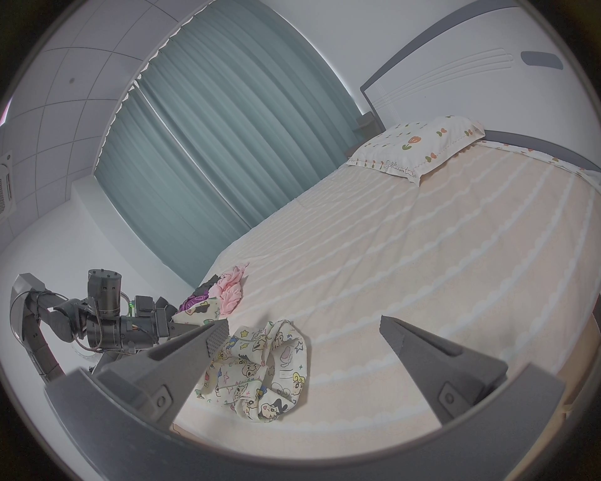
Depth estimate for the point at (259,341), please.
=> 321 mm
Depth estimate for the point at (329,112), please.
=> 1318 mm
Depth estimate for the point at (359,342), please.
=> 234 mm
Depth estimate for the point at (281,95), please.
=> 1195 mm
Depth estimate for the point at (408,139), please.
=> 480 mm
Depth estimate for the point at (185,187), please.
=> 1605 mm
